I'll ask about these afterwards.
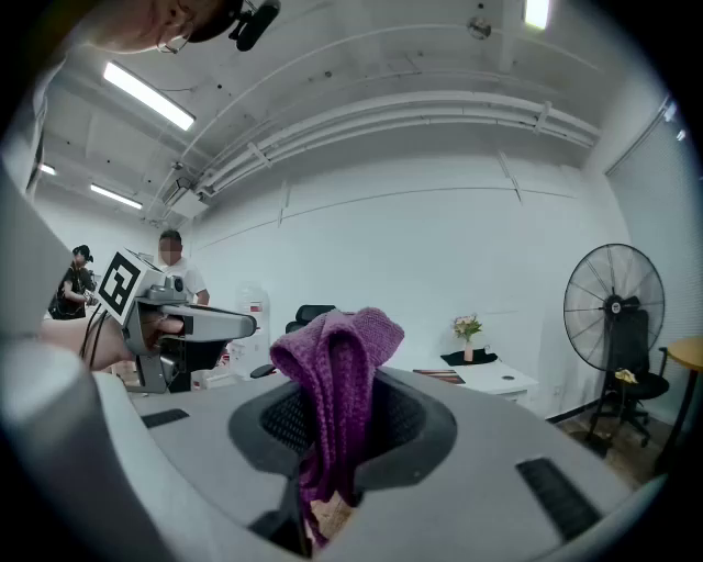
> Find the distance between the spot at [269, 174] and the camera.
2.08 m.
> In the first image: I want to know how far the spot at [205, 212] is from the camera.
2.65 m.
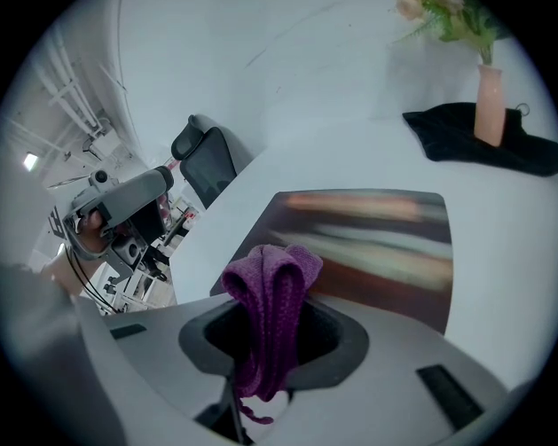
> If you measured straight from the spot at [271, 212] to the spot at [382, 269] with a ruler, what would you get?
0.17 m.
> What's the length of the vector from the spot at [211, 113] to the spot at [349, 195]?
0.76 m.
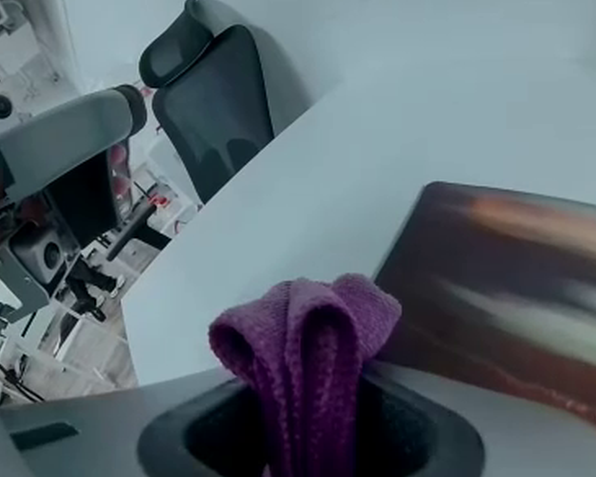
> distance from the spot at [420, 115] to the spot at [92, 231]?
0.33 m.
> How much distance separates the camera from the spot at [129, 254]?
2.45 m.
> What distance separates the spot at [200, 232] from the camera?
0.33 m.
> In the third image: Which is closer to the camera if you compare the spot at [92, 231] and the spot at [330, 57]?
The spot at [92, 231].
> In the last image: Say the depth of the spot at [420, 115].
0.25 m.
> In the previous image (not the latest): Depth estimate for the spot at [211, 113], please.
0.52 m.
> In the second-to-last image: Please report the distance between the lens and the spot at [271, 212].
0.22 m.
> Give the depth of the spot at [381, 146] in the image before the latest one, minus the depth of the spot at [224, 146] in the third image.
-0.56 m.
